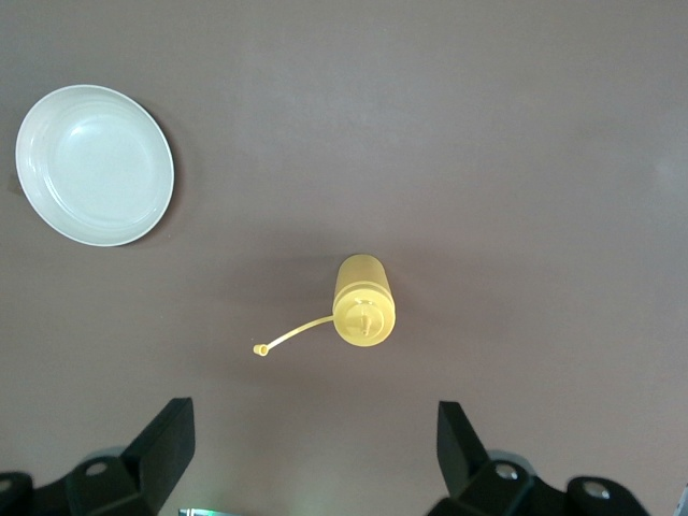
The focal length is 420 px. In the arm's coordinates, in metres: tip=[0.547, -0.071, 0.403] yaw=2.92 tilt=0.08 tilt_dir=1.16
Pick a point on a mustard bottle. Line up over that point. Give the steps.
Mustard bottle: at (362, 301)
Where the gripper would land: (339, 247)
Gap right in the picture ≈ 0.026 m
Gap up in the picture ≈ -0.027 m
Picture right, in the arm's axes = (cos(yaw), sin(yaw)) = (cos(2.92), sin(2.92)) = (-0.976, 0.220)
Picture up, in the arm's axes = (-sin(yaw), cos(yaw)) = (-0.220, -0.976)
Move = gap right · picture right + gap up · picture up = 0.026 · (-0.976, 0.220) + (-0.027) · (-0.220, -0.976) = (-0.019, 0.032) m
New position = tip + move = (0.547, -0.071) + (-0.019, 0.032) = (0.528, -0.039) m
Length of the move = √((-0.019)² + 0.032²) = 0.037 m
Already lined up (within 0.02 m)? 0.037 ≥ 0.02, so no
